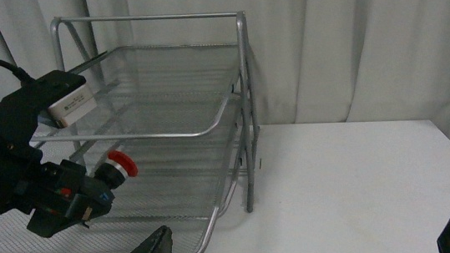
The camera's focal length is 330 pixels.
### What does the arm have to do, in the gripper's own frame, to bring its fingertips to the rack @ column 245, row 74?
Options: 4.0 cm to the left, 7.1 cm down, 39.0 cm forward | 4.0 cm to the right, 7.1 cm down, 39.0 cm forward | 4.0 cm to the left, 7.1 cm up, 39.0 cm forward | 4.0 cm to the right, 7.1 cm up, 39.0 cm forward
4.0 cm to the left, 7.1 cm down, 39.0 cm forward

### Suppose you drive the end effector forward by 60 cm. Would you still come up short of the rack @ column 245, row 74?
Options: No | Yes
No

